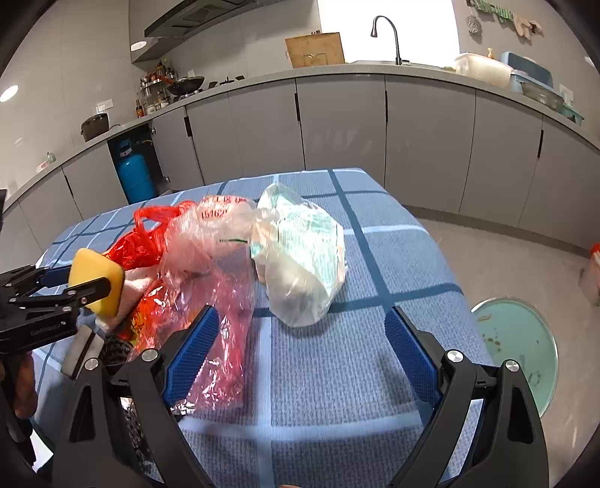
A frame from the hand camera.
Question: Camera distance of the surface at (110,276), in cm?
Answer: 16.1 cm

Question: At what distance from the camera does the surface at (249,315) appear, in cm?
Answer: 17.3 cm

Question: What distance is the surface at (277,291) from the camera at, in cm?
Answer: 15.9 cm

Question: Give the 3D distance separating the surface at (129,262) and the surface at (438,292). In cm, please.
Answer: 30.6 cm

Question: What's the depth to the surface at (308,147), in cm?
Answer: 113.3 cm

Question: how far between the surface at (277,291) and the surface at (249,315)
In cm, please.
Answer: 3.5 cm

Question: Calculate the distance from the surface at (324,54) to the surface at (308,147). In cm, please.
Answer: 69.0 cm

